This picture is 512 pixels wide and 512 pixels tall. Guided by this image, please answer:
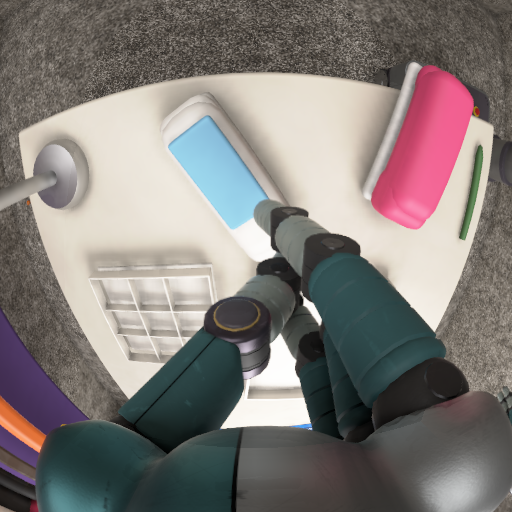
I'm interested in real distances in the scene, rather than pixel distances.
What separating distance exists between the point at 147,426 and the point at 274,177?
33.4 centimetres

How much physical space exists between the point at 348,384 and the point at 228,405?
0.05 m

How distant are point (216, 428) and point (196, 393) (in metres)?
0.02

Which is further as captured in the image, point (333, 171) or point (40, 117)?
point (40, 117)

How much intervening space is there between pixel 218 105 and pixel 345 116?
0.594 feet

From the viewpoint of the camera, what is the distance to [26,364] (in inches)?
20.03

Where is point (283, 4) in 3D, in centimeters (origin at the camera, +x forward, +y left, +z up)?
(64.5, -11.8, 108.0)

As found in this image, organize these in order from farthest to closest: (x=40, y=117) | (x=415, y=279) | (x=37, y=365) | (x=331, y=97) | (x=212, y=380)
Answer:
(x=40, y=117) > (x=37, y=365) > (x=415, y=279) > (x=331, y=97) > (x=212, y=380)

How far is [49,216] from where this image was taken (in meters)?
0.34

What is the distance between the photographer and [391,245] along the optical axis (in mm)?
404

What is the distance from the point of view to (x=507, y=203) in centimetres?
96.8

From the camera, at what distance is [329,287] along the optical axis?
9.1 cm

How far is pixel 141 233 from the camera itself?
0.37 m

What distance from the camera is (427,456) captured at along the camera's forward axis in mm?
27

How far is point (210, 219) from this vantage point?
1.212 feet

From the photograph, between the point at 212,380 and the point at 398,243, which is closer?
the point at 212,380

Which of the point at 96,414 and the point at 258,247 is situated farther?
the point at 96,414

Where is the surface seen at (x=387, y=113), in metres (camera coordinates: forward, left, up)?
(0.294, -0.202, 0.219)

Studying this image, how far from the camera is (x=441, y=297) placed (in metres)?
0.48

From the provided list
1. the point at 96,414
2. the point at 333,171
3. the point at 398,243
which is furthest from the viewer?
the point at 96,414

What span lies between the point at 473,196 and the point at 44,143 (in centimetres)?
80.9

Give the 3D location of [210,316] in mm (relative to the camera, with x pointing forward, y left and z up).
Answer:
(119, 23, -30)

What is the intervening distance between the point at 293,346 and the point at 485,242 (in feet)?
6.40
